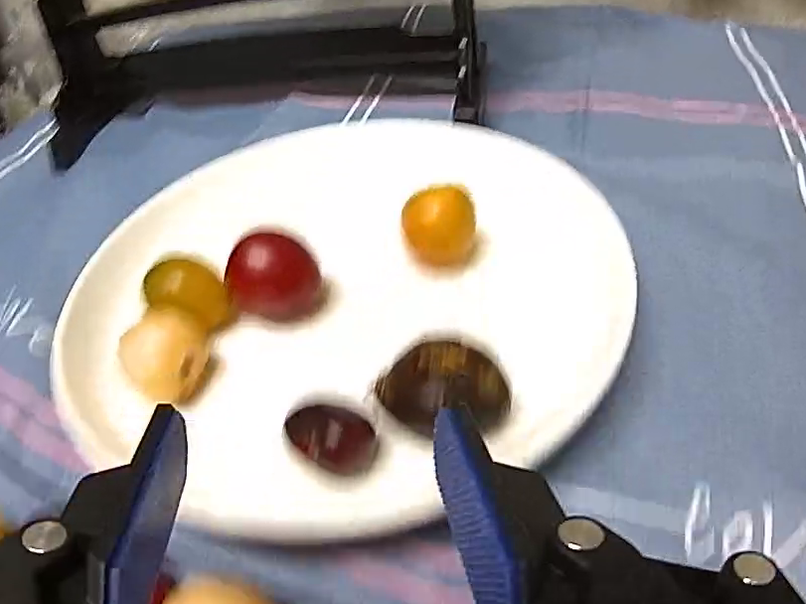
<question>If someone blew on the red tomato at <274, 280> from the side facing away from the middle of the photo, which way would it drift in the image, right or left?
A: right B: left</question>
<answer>A</answer>
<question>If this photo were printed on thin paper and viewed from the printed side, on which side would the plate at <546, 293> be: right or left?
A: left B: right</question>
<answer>B</answer>
